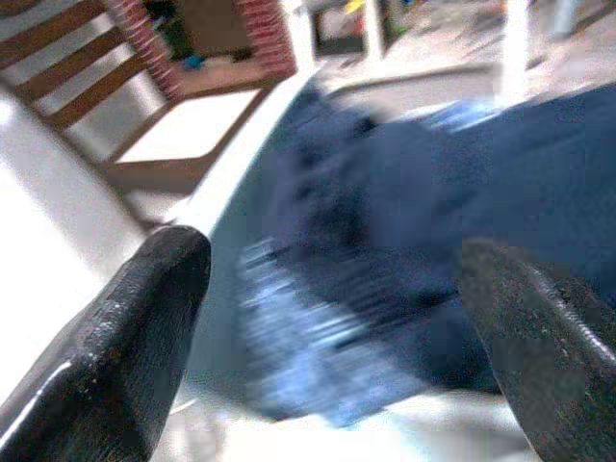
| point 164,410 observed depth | 7.5cm |
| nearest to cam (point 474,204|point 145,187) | Point 474,204 |
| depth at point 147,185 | 85.7cm |
